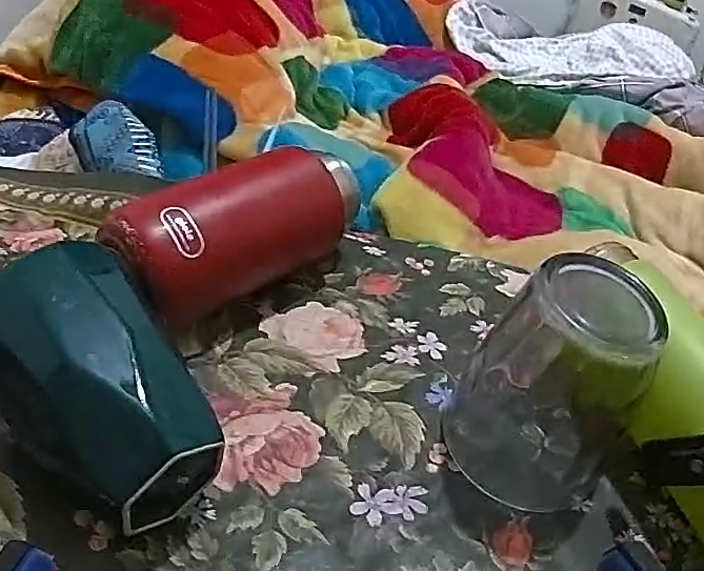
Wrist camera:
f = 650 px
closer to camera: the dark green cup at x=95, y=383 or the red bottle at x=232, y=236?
The dark green cup

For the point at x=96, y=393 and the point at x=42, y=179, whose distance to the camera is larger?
The point at x=42, y=179

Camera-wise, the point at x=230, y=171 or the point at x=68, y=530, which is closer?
The point at x=68, y=530

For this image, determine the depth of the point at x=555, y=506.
Approximately 23.9 centimetres

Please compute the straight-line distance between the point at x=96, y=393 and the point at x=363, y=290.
Approximately 16.8 centimetres

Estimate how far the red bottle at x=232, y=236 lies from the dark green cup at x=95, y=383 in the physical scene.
Approximately 10.3 centimetres

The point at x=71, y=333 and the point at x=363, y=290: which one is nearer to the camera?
The point at x=71, y=333

